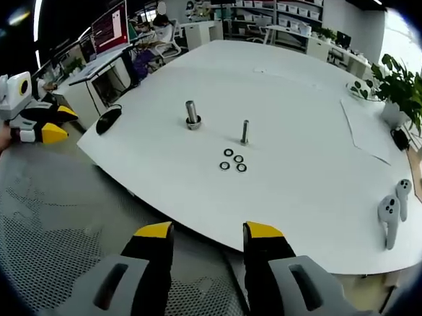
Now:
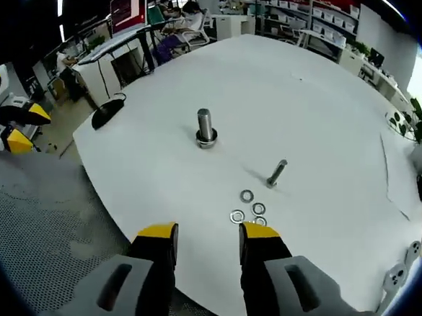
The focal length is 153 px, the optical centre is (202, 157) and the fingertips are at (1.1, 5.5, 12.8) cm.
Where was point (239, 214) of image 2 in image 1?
[225, 164]
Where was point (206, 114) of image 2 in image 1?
[192, 104]
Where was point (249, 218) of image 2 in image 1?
[233, 166]
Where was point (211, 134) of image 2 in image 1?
[196, 118]
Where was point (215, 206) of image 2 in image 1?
[207, 162]
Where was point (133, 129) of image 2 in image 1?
[135, 128]
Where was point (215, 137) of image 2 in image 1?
[199, 120]
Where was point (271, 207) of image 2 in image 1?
[247, 157]
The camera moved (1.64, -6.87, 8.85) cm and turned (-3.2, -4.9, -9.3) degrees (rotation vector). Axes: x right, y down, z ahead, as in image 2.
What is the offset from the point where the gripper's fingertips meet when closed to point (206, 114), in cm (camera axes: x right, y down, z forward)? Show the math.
Match in image 1: (192, 104)
Lens distortion: too large to triangulate
Estimated depth ~ 20.5 cm
Right of the camera ~ 0.6 cm
Down from the camera ~ -5.9 cm
Offset = (right, down, depth) - fingertips = (0.6, -5.9, 20.5) - (1.1, 5.5, 12.8) = (-0.5, -11.4, 7.7) cm
Between the fingers? no
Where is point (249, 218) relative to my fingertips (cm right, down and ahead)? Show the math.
Match in image 1: (233, 166)
Lens distortion: too large to triangulate
Estimated depth ~ 18.3 cm
Right of the camera ~ 6.2 cm
Down from the camera ~ 8.1 cm
Offset = (right, down, depth) - fingertips = (6.2, 8.1, 18.3) - (1.1, 5.5, 12.8) = (5.1, 2.6, 5.5) cm
Between the fingers? no
